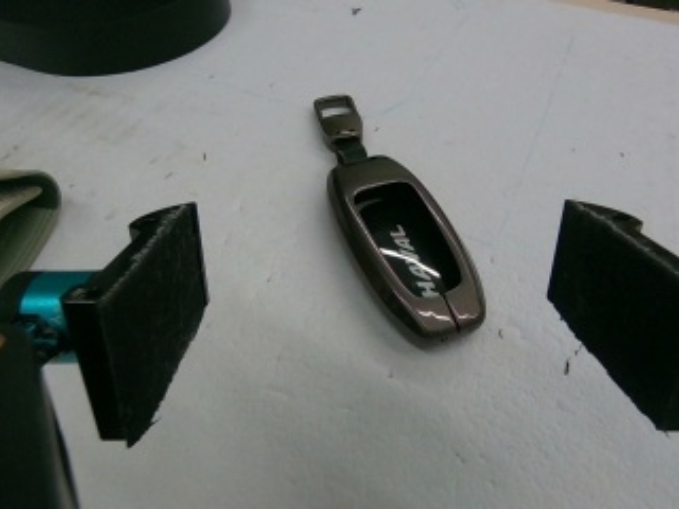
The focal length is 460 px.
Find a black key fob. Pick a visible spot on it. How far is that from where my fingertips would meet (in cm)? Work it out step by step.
Where the fingertips would meet: pixel (377, 281), depth ≈ 11.2 cm
Black key fob: pixel (408, 251), depth ≈ 16.8 cm
Forward = object depth − fingertip depth = 16.8 − 11.2 = 5.6 cm
Right of the fingertips ≈ 1.6 cm
Down from the fingertips ≈ -0.8 cm
Total distance = √(forward² + right² + down²) = √(5.6² + 1.6² + (-0.8)²) = 5.9 cm
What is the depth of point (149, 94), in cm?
25.8
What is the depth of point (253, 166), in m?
0.216
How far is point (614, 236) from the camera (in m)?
0.087
